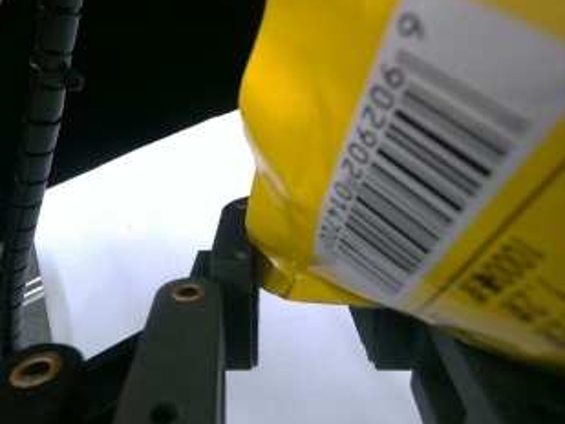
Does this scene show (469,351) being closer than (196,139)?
Yes

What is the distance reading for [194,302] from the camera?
0.070 metres

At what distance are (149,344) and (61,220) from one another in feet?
0.959

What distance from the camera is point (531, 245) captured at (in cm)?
4.6

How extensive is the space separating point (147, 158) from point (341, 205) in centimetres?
31.9

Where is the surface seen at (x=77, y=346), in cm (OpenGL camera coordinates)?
(-12.2, -8.0, -23.1)

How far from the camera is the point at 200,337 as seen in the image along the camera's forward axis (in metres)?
0.063

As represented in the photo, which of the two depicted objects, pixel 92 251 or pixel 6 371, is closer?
pixel 6 371

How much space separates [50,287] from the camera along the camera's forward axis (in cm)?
26.4

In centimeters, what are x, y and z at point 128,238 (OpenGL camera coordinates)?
(-11.2, -1.9, -28.6)

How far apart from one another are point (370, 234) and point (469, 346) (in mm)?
24

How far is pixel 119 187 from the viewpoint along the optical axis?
1.074ft

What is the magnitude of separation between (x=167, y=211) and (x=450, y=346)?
0.862 ft

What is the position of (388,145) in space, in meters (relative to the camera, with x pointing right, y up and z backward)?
(0.014, 0.009, -0.052)

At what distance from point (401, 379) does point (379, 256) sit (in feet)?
0.526

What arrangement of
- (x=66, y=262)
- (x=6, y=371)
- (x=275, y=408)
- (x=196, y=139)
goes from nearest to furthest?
(x=6, y=371), (x=275, y=408), (x=66, y=262), (x=196, y=139)

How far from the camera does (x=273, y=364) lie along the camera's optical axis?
211mm

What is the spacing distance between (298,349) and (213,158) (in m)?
0.186

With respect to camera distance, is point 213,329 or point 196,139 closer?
point 213,329

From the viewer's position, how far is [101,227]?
298 mm

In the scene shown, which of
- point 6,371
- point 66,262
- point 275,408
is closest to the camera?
point 6,371

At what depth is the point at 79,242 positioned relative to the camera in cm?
29.0

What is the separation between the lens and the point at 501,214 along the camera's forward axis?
1.84 inches
